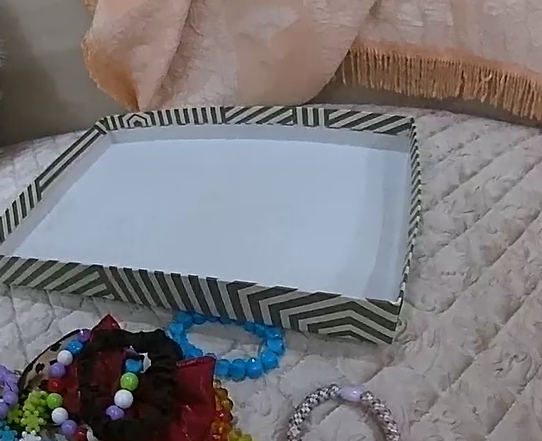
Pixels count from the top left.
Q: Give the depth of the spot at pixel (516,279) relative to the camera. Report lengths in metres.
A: 0.263 metres
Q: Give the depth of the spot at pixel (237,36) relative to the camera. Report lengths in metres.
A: 0.461 metres
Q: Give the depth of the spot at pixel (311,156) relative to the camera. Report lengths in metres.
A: 0.395 metres
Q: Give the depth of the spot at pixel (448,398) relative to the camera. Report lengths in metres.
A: 0.202 metres
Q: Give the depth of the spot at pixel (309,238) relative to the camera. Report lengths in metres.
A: 0.305 metres
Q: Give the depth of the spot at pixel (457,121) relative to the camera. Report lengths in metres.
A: 0.446 metres
